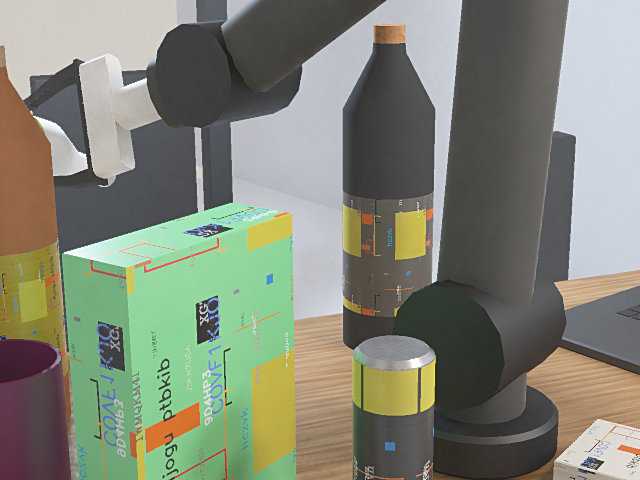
Query: Given the bottle located at x=386, y=188 and the surface at x=500, y=441, return the one farther from the camera.
Result: The bottle located at x=386, y=188
Query: Depth reading at the surface at x=399, y=302? [mm] Roughly is fine.
Result: Roughly 1025 millimetres
Query: Identify the one closer to the camera: the surface at x=288, y=415 or the surface at x=431, y=208.
Result: The surface at x=288, y=415
Query: Along the viewing direction, how far away is the surface at x=270, y=32? [mm] Roughly is fine.
Result: Roughly 910 millimetres
Query: Estimate the distance between the camera and the surface at x=106, y=350. [mm] Roughly is fine.
Result: Roughly 650 millimetres
